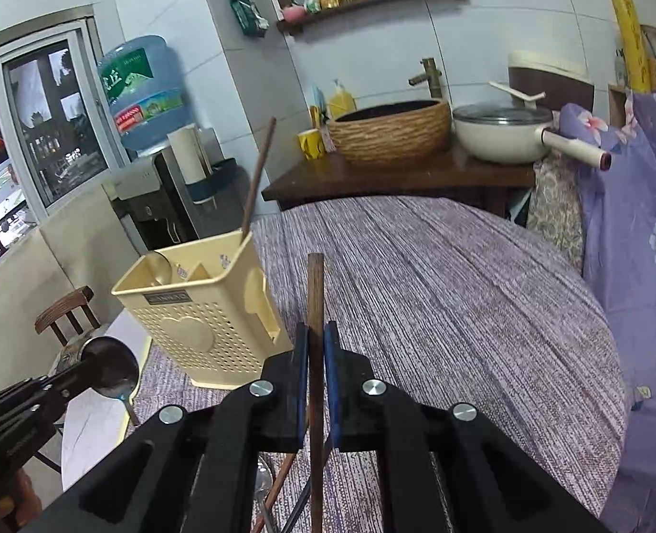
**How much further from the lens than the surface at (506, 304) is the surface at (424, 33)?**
Approx. 46 cm

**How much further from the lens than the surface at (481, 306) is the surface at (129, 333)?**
Approx. 12 cm

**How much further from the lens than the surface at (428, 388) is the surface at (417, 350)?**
Approx. 4 cm

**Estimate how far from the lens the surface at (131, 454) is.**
Approx. 5 cm

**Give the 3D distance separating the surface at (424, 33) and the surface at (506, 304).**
Approx. 99 cm

